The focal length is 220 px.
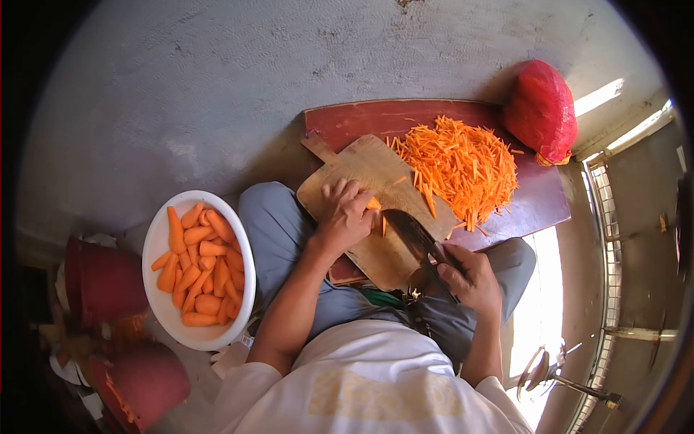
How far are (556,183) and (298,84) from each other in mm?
873

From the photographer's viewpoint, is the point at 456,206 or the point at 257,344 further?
the point at 456,206

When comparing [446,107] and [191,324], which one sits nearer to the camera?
[191,324]

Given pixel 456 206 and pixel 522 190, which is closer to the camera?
pixel 456 206

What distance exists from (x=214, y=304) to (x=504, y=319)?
711 millimetres

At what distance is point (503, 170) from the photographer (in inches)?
17.70

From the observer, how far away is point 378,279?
432 millimetres

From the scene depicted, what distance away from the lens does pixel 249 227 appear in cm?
39.5

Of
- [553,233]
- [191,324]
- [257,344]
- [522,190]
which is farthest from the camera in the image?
[553,233]

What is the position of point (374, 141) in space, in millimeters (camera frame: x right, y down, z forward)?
(43, -197, 481)

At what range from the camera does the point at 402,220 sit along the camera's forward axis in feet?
1.274

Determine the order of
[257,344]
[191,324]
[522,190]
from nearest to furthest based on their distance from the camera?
[257,344]
[191,324]
[522,190]

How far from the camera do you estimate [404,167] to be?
1.560 feet

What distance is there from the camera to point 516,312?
87.9 centimetres

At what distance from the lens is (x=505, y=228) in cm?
49.6

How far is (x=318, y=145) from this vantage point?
479 millimetres

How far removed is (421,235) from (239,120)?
53.7 cm

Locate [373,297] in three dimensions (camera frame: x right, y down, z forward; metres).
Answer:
(0.050, 0.188, 0.579)

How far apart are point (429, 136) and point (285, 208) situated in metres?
0.374

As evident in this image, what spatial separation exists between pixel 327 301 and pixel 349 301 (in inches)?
2.15

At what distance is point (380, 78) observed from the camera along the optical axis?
0.458 m

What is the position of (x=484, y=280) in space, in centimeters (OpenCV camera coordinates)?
(19.6, 8.0, 28.8)

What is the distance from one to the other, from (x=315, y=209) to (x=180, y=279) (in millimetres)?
422
